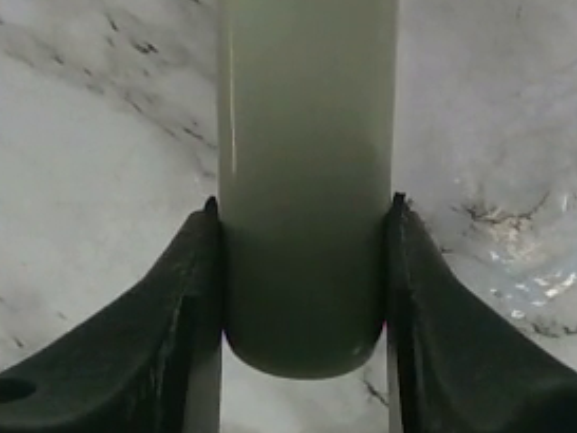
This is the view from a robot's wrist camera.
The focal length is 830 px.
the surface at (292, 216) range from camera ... 0.13 m
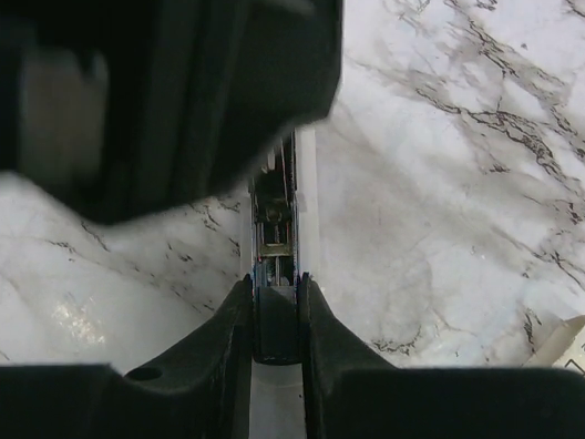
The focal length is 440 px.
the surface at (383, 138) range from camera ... 0.18 m
